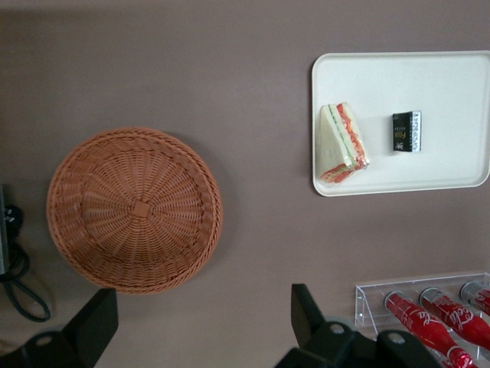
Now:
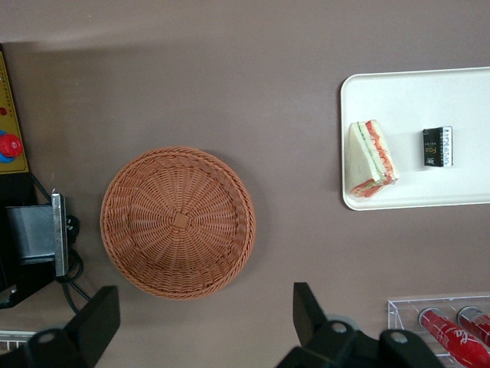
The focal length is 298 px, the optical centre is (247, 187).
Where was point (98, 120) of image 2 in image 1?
[41, 96]
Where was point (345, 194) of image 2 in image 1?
[315, 179]
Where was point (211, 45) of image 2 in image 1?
[172, 14]
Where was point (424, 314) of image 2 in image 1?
[389, 298]
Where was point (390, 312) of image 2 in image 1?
[357, 297]
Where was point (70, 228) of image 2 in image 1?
[11, 219]
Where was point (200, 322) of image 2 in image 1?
[164, 316]
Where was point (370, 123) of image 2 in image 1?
[341, 105]
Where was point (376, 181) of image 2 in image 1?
[347, 166]
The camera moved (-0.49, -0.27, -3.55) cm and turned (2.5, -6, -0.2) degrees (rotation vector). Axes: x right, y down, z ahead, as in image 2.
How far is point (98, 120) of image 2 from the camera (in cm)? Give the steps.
Same point in image 1: (41, 96)
Lens distortion: small
Without the rotation = (41, 96) rotated by (-2.5, 6, 0.2) degrees = (86, 115)
Shift in x = 86 - 98 = -12 px
Pixels from centre = 86 - 247 = -161 px
Depth = (focal length × move right - pixels from centre × move ahead) / shift = (298 × (-0.49) - (-161) × (-3.55)) / (-12) = (-146.02 - 571.55) / (-12) = -717.57 / (-12) = 59.8 cm
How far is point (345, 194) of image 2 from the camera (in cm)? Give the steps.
Same point in image 1: (315, 179)
Lens distortion: small
Without the rotation = (315, 179) rotated by (-2.5, 6, 0.2) degrees = (349, 192)
Shift in x = 349 - 345 = 4 px, too small to triangulate
Depth ≈ 60.0 cm
